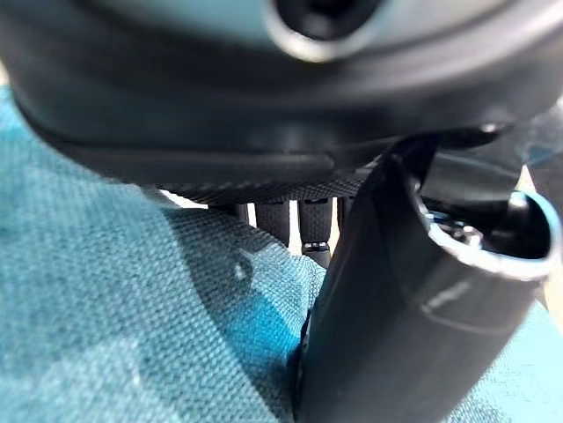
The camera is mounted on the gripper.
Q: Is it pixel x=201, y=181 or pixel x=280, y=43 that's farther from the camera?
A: Pixel x=201, y=181.
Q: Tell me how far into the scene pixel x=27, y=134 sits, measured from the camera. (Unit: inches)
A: ~3.2in.
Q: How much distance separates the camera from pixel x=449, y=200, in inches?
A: ~2.5in.
